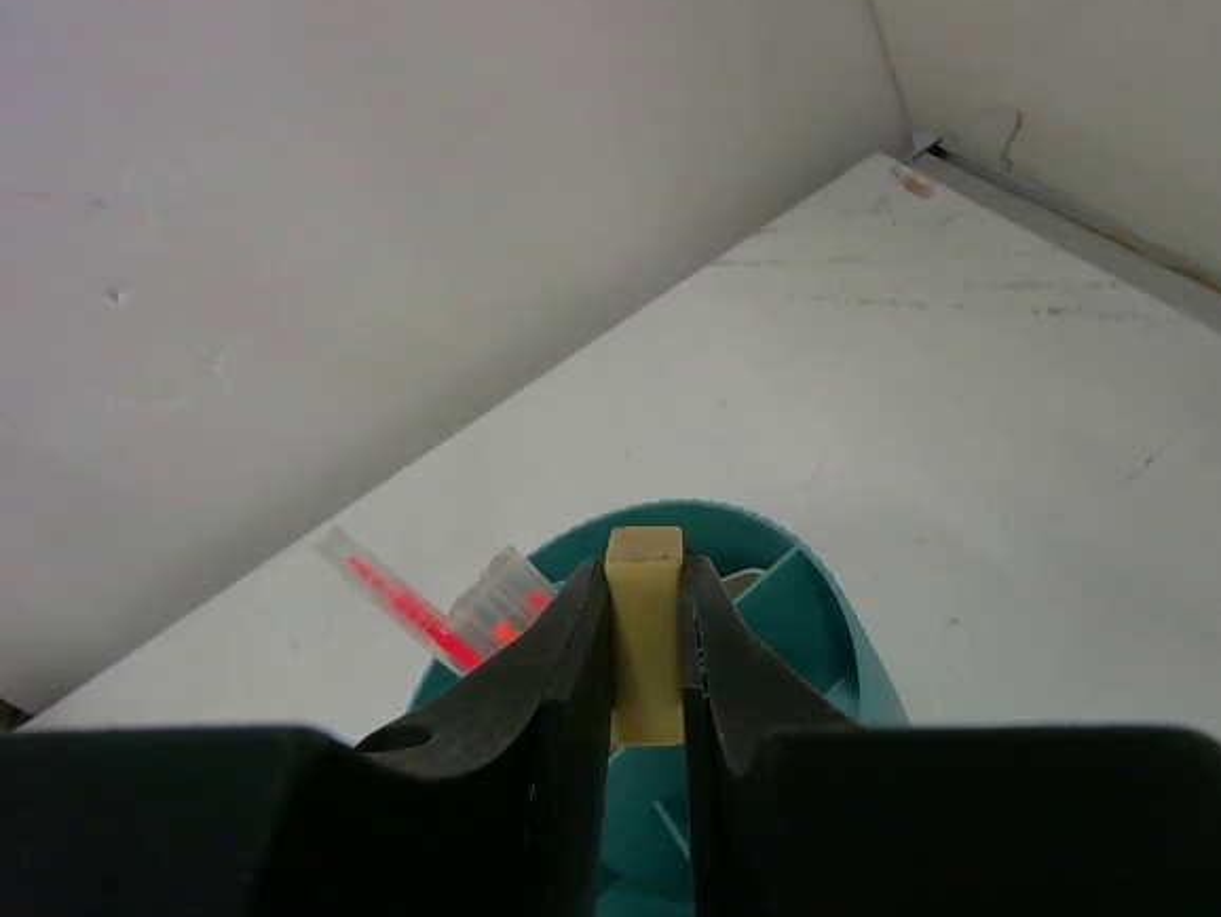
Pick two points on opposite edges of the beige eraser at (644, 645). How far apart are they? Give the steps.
Real size ≈ 3.6 cm
Edges: (644, 527), (644, 744)
Apparent size = 744 − 527 = 217 px
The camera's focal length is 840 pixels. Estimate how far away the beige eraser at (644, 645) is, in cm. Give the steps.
Depth = focal length × real size / apparent size = 840 × 3.6 / 217 = 13.9 cm
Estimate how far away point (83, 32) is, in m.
0.39
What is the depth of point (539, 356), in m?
0.56
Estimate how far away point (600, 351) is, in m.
0.52
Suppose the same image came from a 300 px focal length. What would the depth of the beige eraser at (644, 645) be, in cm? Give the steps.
Depth = focal length × real size / apparent size = 300 × 3.6 / 217 = 5.0 cm
